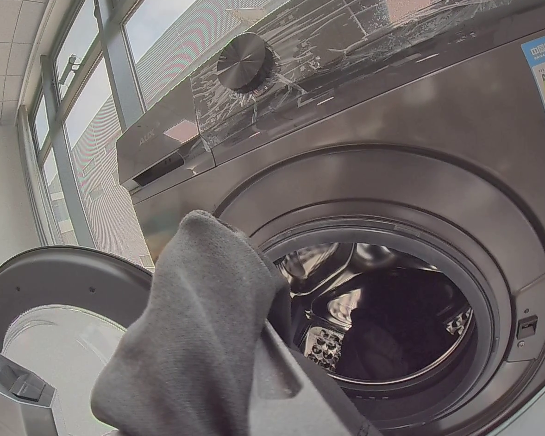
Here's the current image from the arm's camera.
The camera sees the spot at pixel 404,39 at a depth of 142 mm.
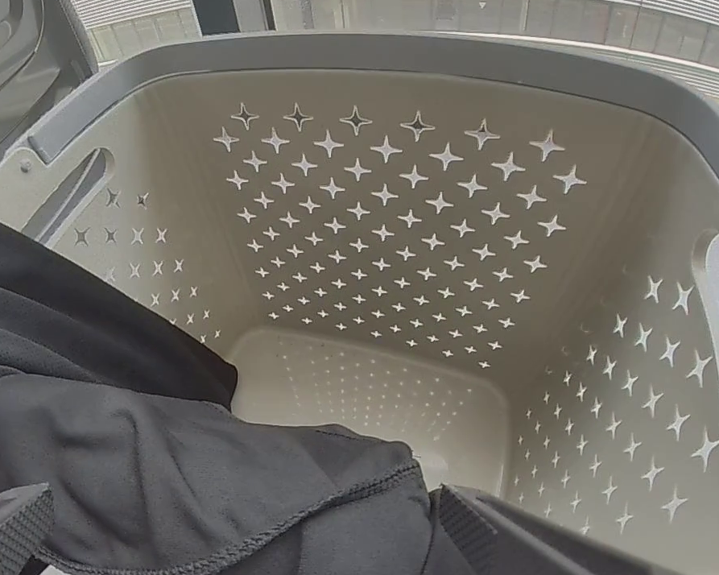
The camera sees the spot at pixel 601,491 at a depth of 222 mm.
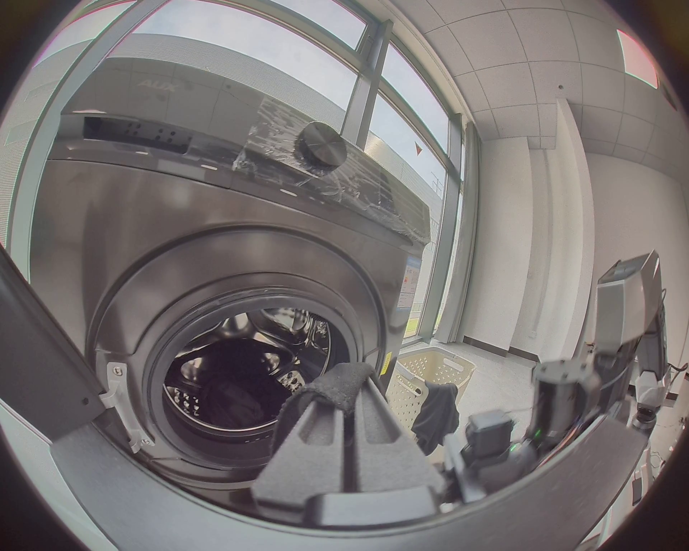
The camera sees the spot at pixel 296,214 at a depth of 191 mm.
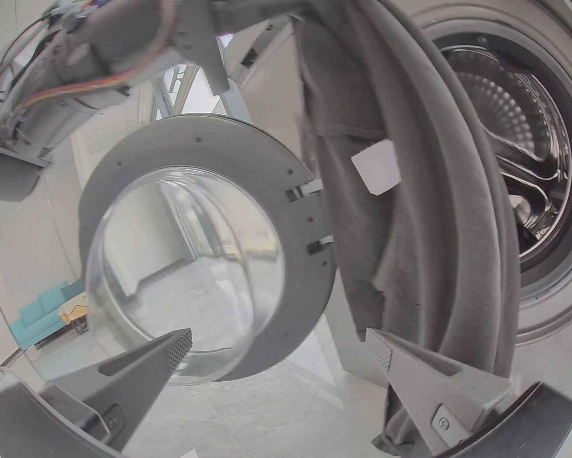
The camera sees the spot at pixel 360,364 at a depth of 357 mm.
